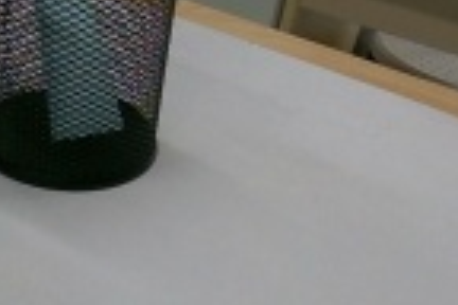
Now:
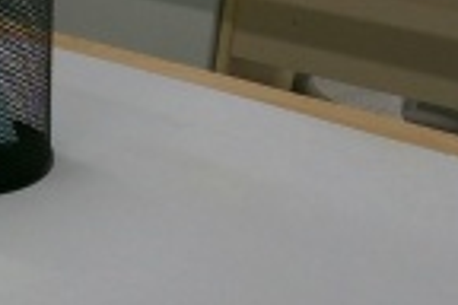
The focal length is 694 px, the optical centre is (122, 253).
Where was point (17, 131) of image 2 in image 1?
[123, 121]
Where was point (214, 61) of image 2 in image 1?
[281, 14]
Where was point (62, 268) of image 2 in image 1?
[173, 287]
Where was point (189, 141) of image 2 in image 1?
[298, 131]
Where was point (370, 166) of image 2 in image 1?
out of view
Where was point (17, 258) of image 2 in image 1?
[123, 271]
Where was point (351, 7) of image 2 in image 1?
out of view
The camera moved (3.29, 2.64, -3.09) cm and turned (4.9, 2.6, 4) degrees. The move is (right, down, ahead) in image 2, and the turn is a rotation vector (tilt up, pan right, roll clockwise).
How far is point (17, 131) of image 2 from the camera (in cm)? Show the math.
In image 1: (123, 121)
Lens distortion: small
Without the rotation = (123, 121) rotated by (-4.9, -2.6, -4) degrees = (85, 183)
Parallax in x = 85 - 17 = 68 px
Pixels from centre = 85 - 122 = -37 px
Depth = (focal length · move right - pixels from centre · move ahead) / parallax = (694 · 3.29 - (-37) · (-3.09)) / 68 = (2283.26 - 114.33) / 68 = 2168.93 / 68 = 31.9 cm
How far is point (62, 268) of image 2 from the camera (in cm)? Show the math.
In image 1: (173, 287)
Lens distortion: small
Without the rotation = (173, 287) rotated by (-4.9, -2.6, -4) degrees = (146, 344)
Parallax in x = 146 - 62 = 84 px
Pixels from centre = 146 - 122 = 24 px
Depth = (focal length · move right - pixels from centre · move ahead) / parallax = (694 · 3.29 - 24 · (-3.09)) / 84 = (2283.26 - (-74.16)) / 84 = 2357.42 / 84 = 28.1 cm
